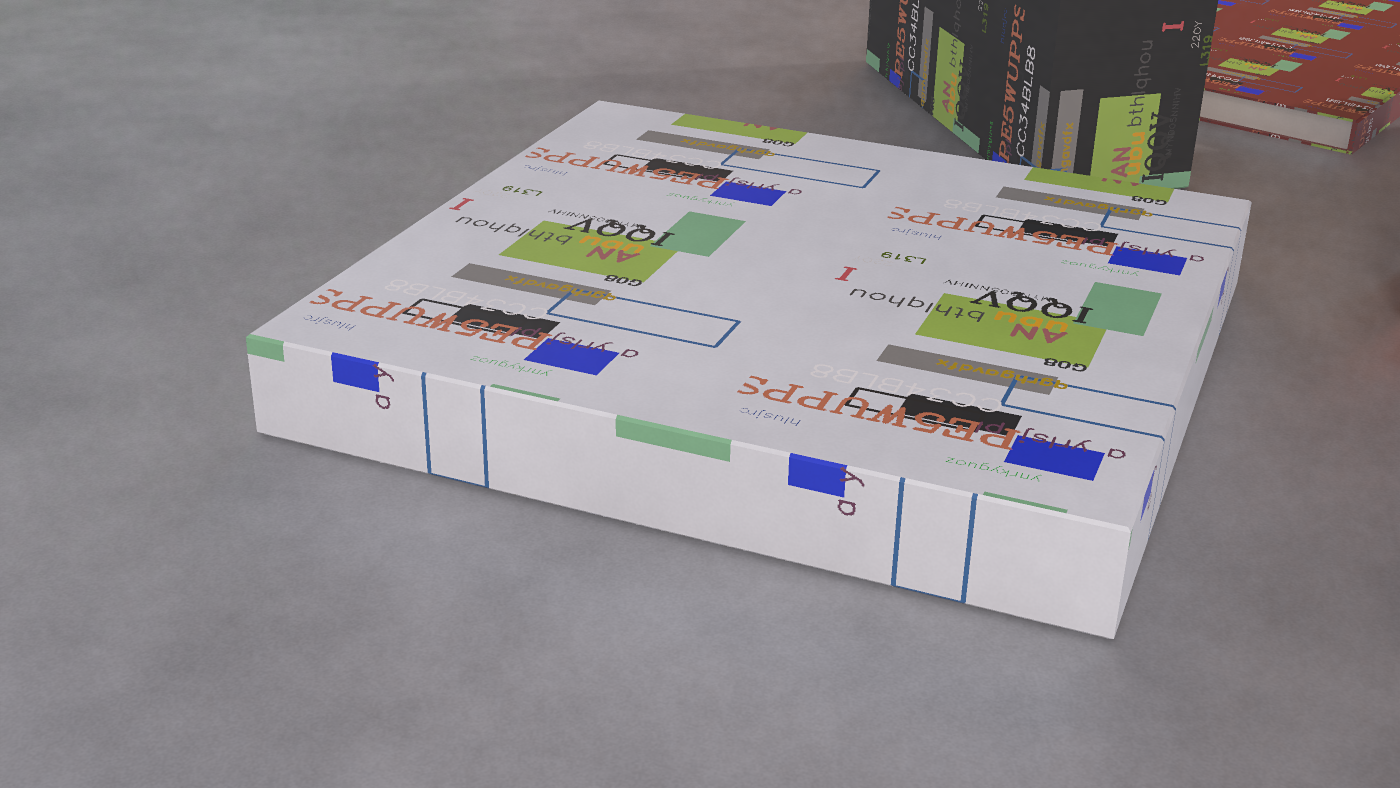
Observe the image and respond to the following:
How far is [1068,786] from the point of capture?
1.070 feet

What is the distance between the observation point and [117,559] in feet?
1.274

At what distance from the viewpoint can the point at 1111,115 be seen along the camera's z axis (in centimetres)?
58.1

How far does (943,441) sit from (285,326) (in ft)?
0.547

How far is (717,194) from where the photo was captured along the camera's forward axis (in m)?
0.514

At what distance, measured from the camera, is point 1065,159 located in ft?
1.915

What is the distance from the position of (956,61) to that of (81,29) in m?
0.383

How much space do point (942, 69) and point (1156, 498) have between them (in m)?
0.291

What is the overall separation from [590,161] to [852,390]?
0.543 ft

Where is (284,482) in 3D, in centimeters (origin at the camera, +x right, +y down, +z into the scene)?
(-10.1, 2.2, 41.9)

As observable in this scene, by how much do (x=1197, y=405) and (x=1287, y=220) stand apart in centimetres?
14.7

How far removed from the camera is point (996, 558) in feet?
1.211

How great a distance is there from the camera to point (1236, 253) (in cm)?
49.8

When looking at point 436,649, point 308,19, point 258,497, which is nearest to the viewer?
point 436,649

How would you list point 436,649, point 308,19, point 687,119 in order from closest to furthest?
point 436,649
point 687,119
point 308,19

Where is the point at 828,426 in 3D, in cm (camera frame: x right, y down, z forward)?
(2.9, 0.7, 39.0)

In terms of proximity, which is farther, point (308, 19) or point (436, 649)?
point (308, 19)

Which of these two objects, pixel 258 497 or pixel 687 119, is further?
pixel 687 119

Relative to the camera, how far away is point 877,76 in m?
0.710

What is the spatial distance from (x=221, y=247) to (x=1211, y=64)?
0.393 meters

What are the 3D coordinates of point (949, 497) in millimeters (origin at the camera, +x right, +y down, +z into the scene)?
(53, 22, 367)

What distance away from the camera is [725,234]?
1.598ft

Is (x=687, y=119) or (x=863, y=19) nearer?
(x=687, y=119)
